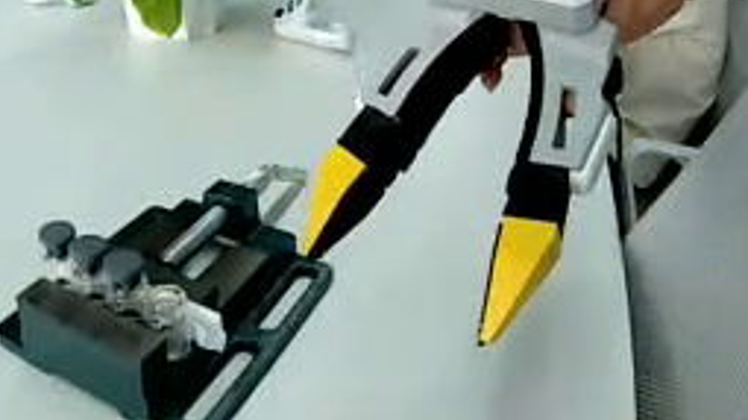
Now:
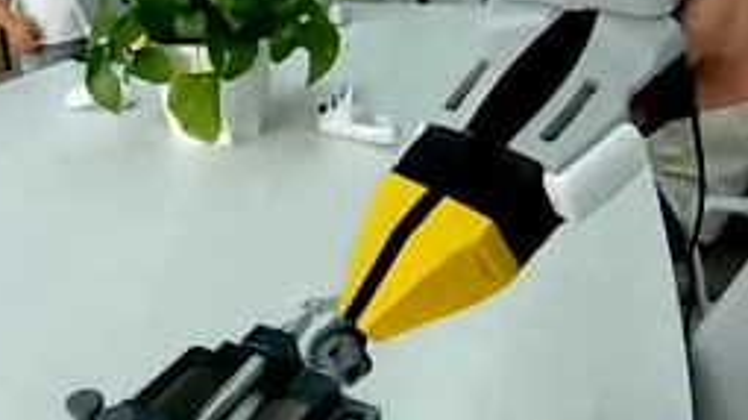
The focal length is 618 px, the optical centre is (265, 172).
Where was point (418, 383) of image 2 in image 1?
[365, 248]
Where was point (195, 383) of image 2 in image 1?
[157, 232]
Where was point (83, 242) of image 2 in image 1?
[43, 118]
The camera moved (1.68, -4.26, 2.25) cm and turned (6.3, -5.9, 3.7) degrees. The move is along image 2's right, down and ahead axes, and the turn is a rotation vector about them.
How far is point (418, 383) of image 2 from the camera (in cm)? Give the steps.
Match in image 1: (365, 248)
Lens distortion: too large to triangulate
Depth ≈ 35.8 cm
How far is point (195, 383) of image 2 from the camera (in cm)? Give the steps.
Match in image 1: (157, 232)
Lens distortion: too large to triangulate
Depth ≈ 33.7 cm
